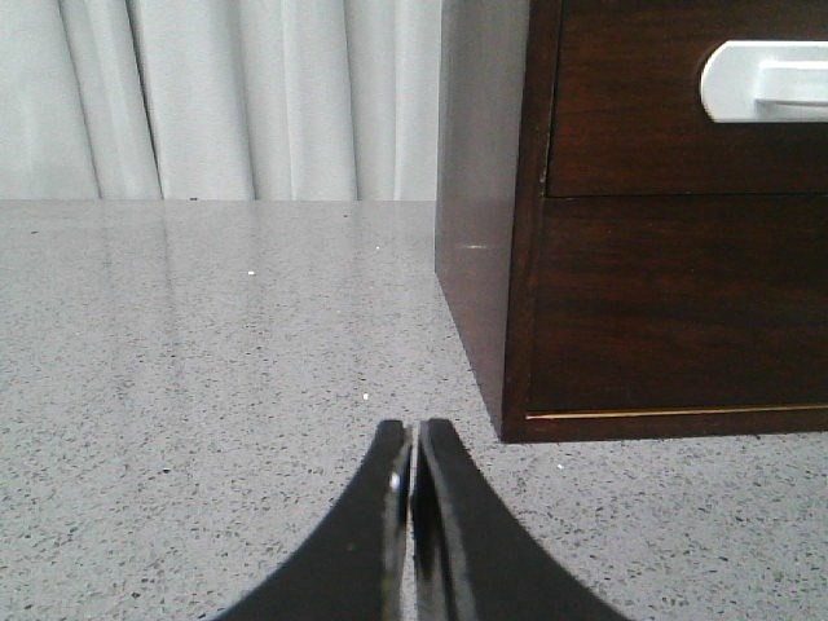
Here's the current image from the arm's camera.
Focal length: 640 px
Operator: I'm aiming for the drawer at (x=647, y=105): left or right from here?
Robot: right
Operator: Along the tool's pointing axis, how far past the tip is the drawer at (x=647, y=105)?
Robot: around 0.16 meters
Operator: Is the drawer at (x=647, y=105) higher or lower than the gripper's aim point in the wrist camera, and by what distance?
Robot: 0.05 meters up
